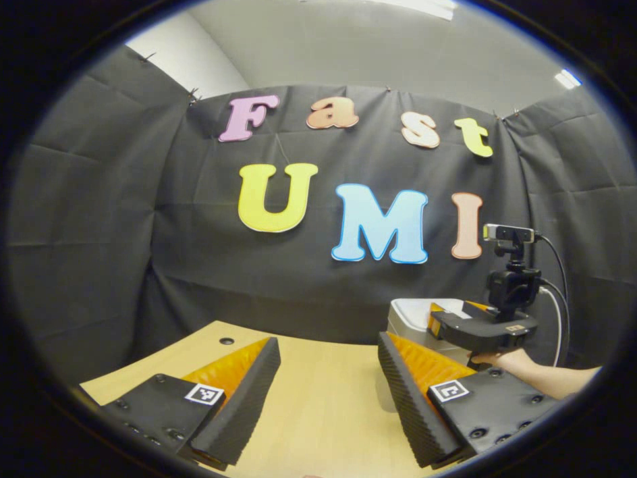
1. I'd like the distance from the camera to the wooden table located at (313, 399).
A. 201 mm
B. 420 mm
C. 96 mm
B. 420 mm
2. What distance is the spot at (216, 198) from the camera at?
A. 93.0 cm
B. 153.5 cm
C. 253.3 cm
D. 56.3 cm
A. 93.0 cm
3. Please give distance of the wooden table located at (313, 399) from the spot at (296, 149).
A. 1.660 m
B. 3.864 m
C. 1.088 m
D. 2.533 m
C. 1.088 m
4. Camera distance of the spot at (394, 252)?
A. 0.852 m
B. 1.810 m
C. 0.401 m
A. 0.852 m
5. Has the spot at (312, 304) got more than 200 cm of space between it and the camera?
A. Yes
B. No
B. No
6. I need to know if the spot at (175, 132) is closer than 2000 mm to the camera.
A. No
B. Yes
B. Yes
